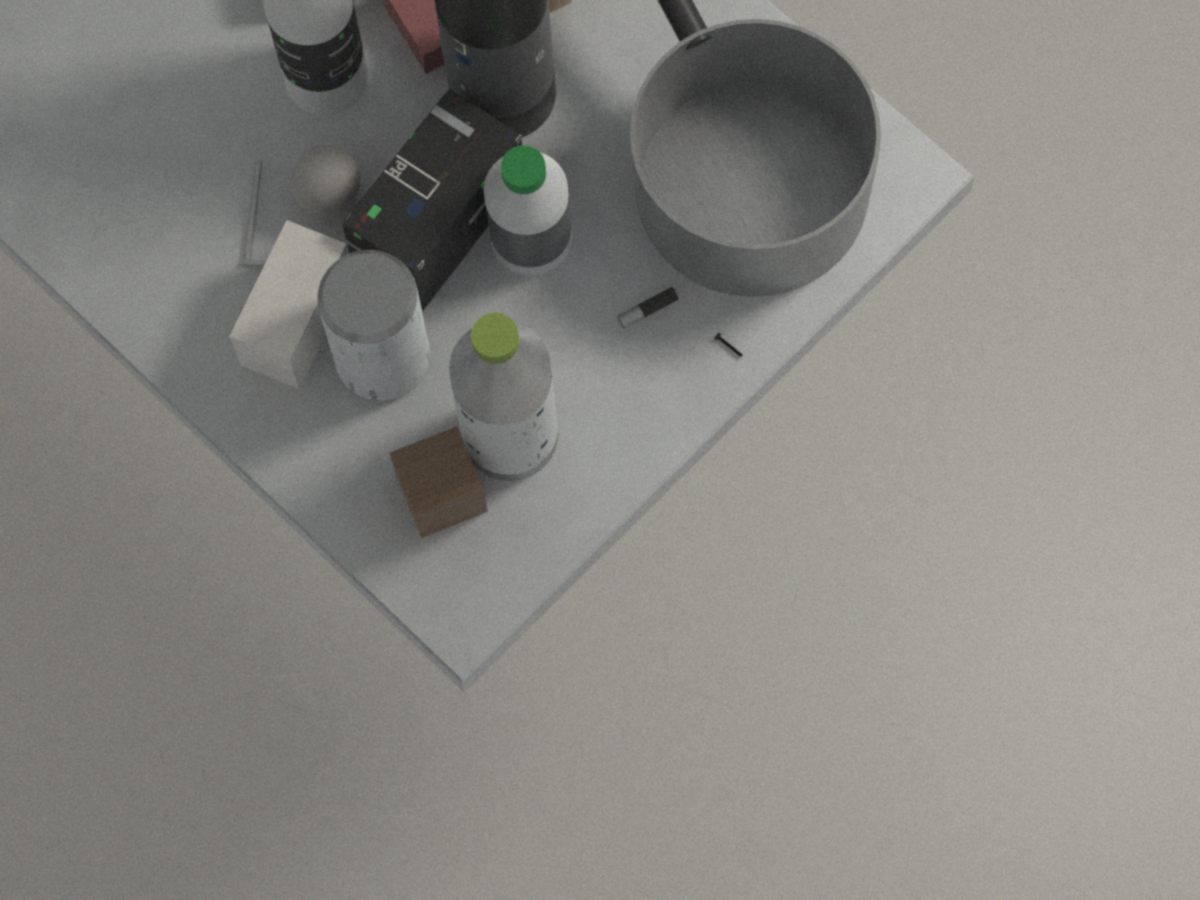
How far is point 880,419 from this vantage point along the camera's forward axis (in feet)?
9.946

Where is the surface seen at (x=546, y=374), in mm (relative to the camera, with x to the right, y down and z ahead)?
(-35, -49, 2072)

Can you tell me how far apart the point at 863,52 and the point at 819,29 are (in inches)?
1.95

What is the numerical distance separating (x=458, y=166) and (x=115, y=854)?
97.9 centimetres

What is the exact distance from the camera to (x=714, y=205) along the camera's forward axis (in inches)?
88.78

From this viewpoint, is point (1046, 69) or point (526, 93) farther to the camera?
point (1046, 69)

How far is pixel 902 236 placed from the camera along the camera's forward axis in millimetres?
2248

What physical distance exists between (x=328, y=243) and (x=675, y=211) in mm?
247

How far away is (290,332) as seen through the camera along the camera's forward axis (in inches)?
85.61

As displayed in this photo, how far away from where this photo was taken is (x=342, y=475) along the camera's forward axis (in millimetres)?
2202

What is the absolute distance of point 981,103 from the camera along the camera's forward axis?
3.132m

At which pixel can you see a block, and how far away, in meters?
(286, 306), 2.181 meters

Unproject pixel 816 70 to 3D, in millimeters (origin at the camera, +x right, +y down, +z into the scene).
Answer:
(151, -264, 2236)

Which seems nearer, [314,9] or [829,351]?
[314,9]

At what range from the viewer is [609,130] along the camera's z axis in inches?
89.74

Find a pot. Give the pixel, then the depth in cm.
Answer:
(752, 153), 226.7 cm

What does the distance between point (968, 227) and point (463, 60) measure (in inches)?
40.51

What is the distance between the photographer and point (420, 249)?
2174mm

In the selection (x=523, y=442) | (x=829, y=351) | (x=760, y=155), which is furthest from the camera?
(x=829, y=351)
